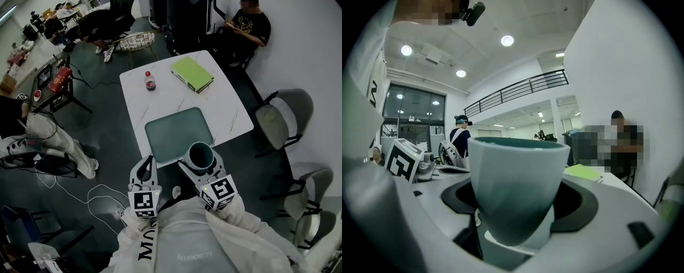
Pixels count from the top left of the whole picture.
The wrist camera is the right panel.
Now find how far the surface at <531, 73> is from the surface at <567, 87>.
1.72 m
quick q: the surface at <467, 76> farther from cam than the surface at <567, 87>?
yep
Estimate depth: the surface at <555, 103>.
2.67 m
